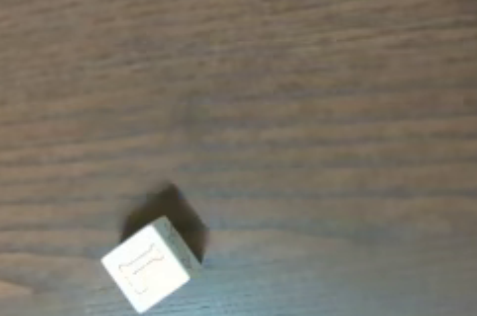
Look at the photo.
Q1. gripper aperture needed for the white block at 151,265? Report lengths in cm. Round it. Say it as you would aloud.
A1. three centimetres

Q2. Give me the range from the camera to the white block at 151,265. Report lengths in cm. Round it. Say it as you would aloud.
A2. twenty-eight centimetres

